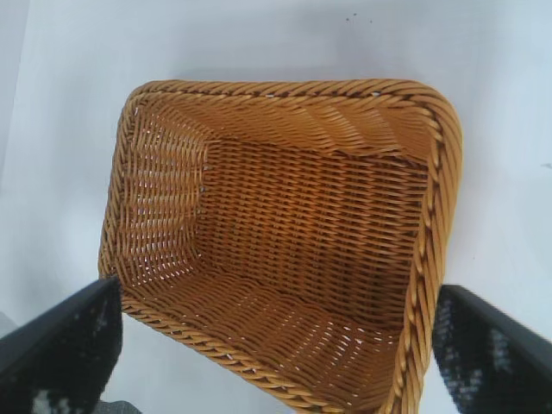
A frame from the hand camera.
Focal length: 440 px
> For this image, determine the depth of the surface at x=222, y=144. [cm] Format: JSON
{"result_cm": 39.5}
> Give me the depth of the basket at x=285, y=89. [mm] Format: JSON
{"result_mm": 273}
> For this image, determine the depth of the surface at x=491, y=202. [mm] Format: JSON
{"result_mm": 279}
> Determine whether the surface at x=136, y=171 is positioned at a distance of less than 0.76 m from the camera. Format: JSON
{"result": true}
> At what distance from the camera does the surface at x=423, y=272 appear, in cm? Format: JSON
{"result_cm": 21.7}
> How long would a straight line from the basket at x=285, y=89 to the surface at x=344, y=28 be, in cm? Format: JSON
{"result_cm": 10.2}
